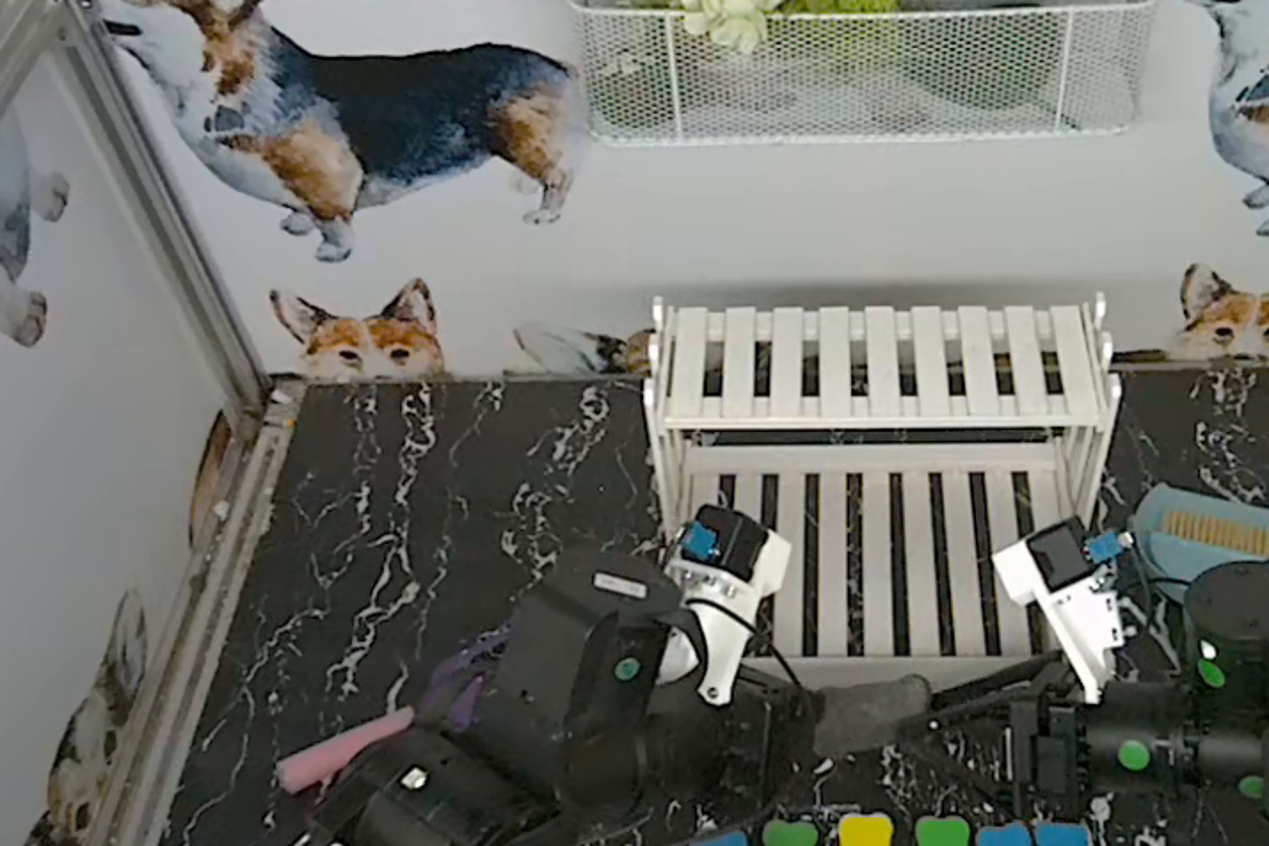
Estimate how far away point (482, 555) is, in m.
1.11
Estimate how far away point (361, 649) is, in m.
1.06
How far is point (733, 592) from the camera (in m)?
0.66
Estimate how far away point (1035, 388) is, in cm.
84.4
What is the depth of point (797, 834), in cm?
93.4
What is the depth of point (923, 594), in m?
0.93
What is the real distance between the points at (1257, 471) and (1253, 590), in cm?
58.0
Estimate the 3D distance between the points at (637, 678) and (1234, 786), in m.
0.30
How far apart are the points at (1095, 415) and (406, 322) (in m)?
0.70
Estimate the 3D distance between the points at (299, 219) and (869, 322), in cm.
55.4
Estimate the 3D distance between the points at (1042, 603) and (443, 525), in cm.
63.7
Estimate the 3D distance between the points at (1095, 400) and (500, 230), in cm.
57.0
